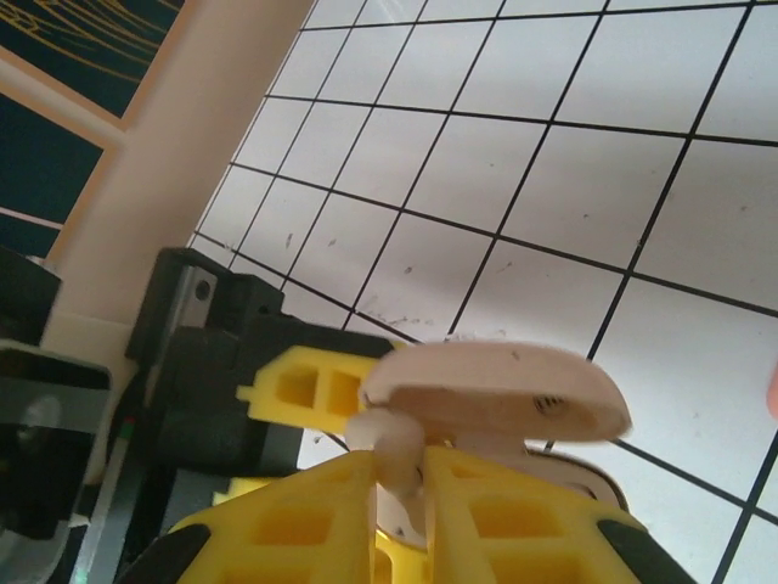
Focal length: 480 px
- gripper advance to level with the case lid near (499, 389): 5 mm
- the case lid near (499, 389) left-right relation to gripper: right
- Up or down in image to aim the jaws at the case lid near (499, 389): up
